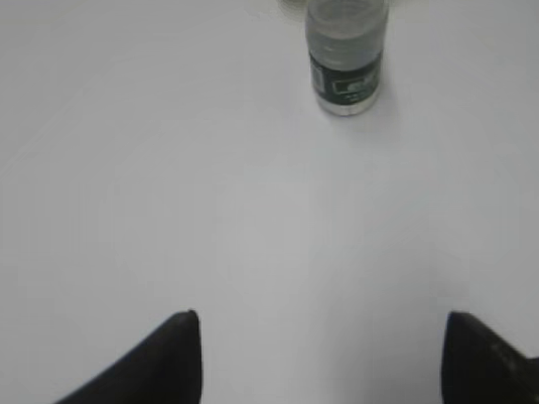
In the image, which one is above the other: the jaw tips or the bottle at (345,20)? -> The bottle at (345,20).
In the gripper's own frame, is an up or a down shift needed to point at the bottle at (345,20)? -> Up.
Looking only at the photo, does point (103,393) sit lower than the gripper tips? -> Yes.
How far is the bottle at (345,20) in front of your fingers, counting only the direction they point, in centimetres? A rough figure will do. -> 25 centimetres.
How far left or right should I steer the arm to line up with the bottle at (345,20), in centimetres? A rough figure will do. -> 2 centimetres to the right.
